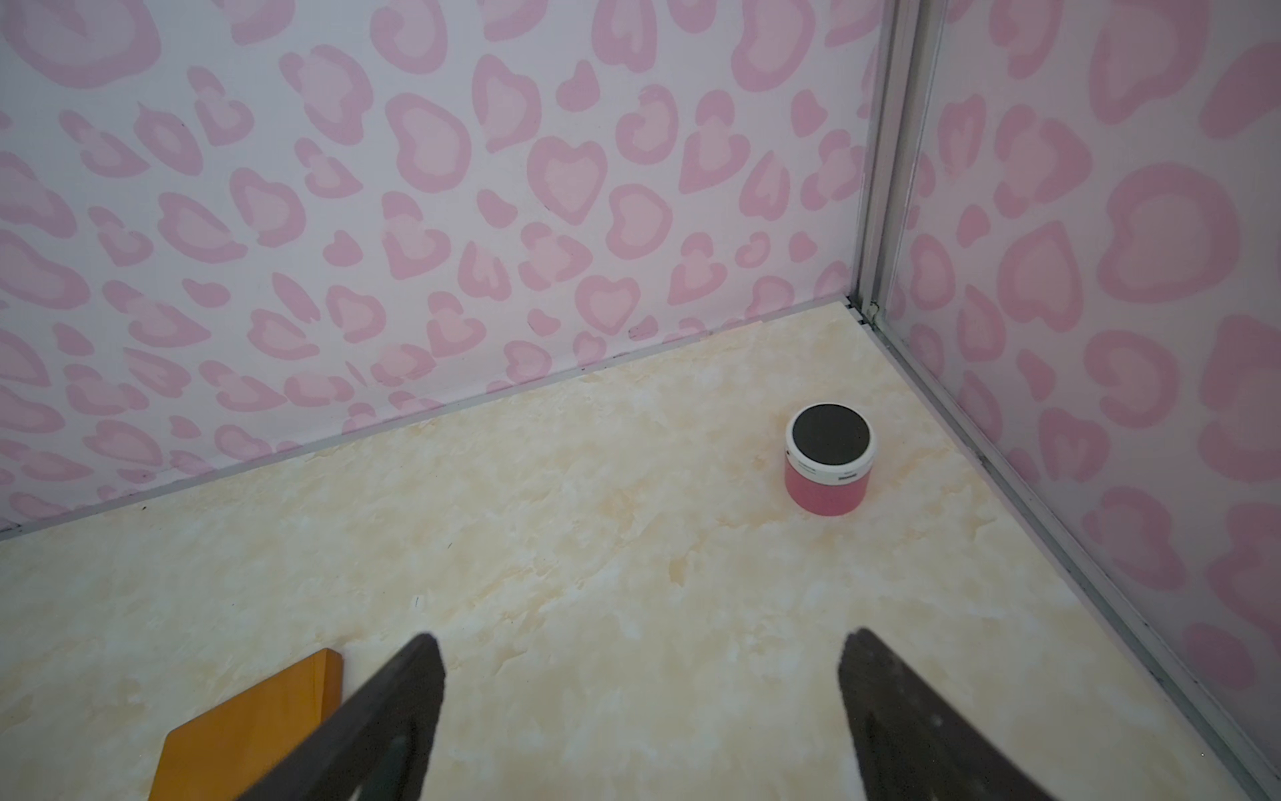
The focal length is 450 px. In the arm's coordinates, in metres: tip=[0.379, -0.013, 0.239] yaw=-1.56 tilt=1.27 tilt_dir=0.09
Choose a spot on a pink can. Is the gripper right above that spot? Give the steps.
Pink can: pixel (829, 432)
Where the gripper would land: (730, 800)
Gap right in the image ~ 0.107 m
Gap up in the image ~ 0.185 m
Image right, in the arm's axes = (cos(yaw), sin(yaw)) = (cos(-1.56), sin(-1.56)) = (0.011, -1.000)
Image up, in the arm's axes = (-sin(yaw), cos(yaw)) = (1.000, 0.011)
Move = gap right * image right + gap up * image up = 0.107 * (0.011, -1.000) + 0.185 * (1.000, 0.011) = (0.186, -0.105) m
Target = tip + move = (0.379, -0.013) + (0.186, -0.105) = (0.565, -0.118) m
Distance to move = sqrt(0.186**2 + (-0.105)**2) = 0.214 m
Lined up (within 0.02 m)? 0.214 >= 0.02, so no
